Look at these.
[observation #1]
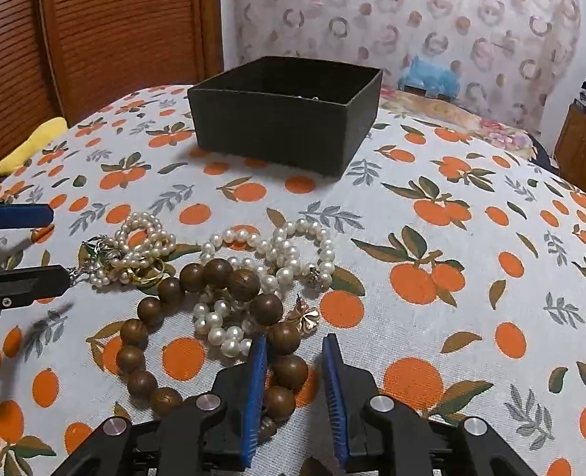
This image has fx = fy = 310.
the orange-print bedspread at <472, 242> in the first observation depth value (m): 0.174
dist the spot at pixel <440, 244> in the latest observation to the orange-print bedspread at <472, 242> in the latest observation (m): 0.026
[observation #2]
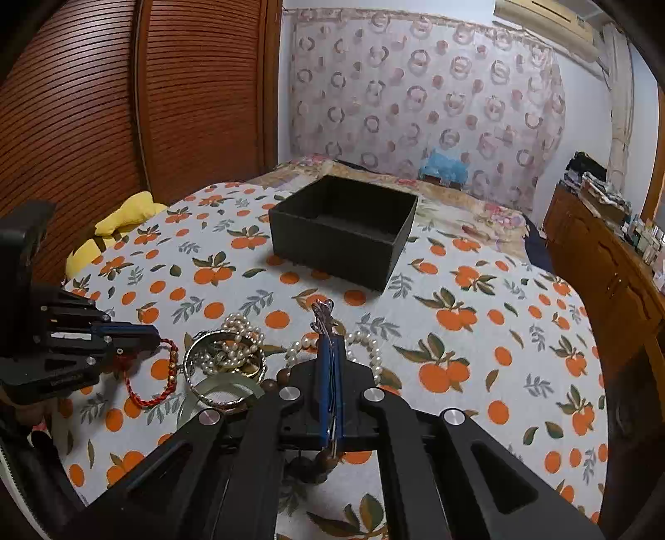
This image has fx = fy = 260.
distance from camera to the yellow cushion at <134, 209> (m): 0.520
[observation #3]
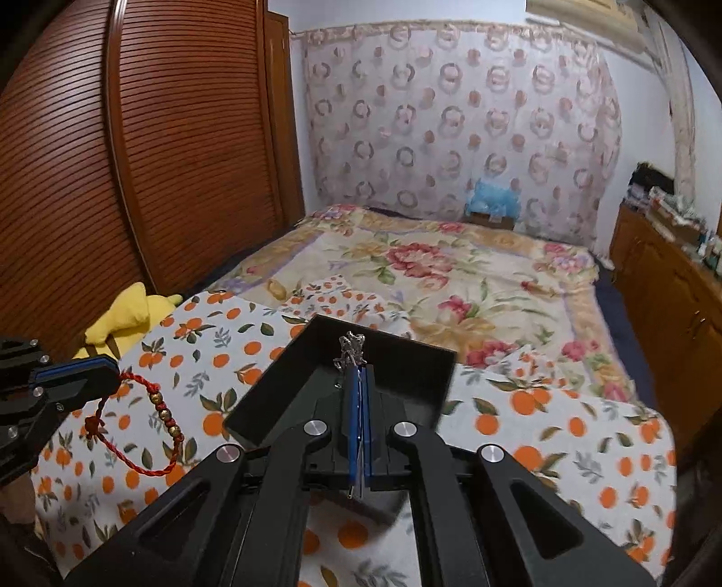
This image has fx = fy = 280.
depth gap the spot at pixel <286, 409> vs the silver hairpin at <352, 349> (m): 0.086
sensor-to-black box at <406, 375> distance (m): 0.223
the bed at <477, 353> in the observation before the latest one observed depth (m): 0.190
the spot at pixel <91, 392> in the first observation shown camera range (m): 0.106
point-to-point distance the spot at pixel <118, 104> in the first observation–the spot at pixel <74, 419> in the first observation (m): 0.440
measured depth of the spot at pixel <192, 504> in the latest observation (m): 0.047
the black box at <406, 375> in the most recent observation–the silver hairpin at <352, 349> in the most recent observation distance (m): 0.100
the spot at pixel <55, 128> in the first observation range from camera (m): 0.521
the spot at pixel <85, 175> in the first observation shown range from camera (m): 0.239
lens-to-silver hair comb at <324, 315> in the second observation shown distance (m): 0.143
